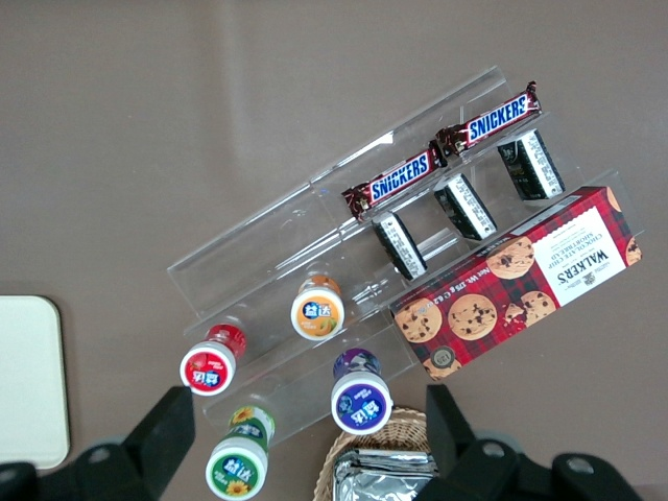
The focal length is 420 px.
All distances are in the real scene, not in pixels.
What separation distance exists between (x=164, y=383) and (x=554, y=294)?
0.53 m

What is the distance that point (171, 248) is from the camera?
0.58 m

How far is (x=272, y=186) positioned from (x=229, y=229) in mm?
86

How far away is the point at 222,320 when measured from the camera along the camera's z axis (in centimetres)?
53.2

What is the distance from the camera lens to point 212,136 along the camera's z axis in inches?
22.19

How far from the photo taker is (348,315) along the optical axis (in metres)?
0.52

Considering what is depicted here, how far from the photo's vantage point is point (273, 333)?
0.60m

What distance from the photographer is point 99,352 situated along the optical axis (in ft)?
1.98

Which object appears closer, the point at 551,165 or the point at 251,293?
the point at 551,165

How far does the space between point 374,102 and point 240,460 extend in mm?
456

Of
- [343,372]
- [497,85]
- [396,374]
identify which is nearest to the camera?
[343,372]

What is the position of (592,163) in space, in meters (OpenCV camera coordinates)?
(0.350, -0.117, 0.579)

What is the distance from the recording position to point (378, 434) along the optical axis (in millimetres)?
622

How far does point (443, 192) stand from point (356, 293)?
0.21 m

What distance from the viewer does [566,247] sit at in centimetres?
41.2

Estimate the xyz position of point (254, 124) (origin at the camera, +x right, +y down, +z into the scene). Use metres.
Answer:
(-0.117, -0.167, 0.564)

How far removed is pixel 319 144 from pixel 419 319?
0.912 ft

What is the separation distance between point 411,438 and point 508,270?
34.1cm

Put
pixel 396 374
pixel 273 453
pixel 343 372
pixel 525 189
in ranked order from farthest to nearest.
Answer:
pixel 273 453 > pixel 396 374 > pixel 525 189 > pixel 343 372

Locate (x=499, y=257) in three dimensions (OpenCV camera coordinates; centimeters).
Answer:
(16.0, 1.0, 41.7)

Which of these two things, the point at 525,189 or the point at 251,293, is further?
the point at 251,293

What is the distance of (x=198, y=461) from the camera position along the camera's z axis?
0.63 m
